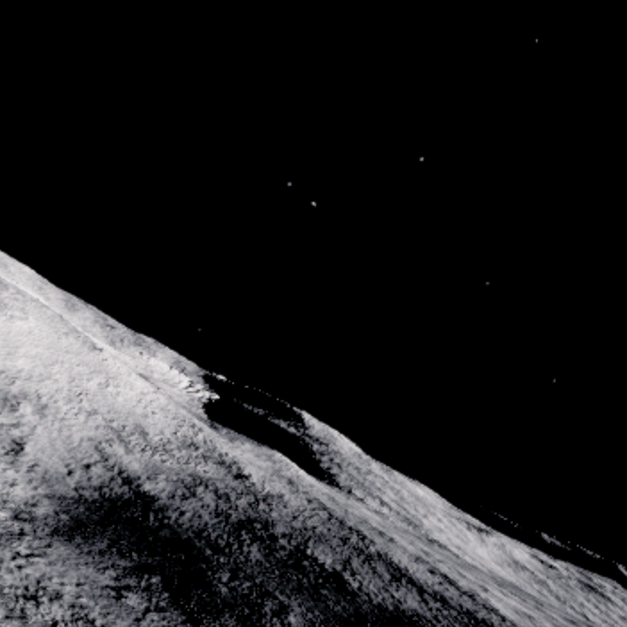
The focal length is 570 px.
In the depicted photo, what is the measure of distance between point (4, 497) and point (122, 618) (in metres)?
21.7

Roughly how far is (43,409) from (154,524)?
76.8 ft

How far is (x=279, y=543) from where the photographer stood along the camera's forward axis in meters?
64.9

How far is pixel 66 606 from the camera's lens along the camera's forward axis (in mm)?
26378

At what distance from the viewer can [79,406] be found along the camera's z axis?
75155 millimetres

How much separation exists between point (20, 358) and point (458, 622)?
214 ft

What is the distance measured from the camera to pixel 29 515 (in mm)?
43261

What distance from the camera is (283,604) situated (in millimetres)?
45336

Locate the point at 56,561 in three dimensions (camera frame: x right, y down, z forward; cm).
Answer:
(-1709, 1653, 3430)

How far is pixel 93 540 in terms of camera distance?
43.3m

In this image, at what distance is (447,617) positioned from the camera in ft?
208

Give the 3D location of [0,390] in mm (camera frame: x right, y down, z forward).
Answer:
(-37428, 9376, 64258)

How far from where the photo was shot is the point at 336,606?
165ft

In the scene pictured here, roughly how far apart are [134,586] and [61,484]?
22.1 metres

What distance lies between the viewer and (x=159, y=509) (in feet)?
193

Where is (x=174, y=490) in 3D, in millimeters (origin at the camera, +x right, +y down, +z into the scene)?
(-17381, 22212, 66980)

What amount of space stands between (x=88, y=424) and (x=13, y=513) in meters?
30.9
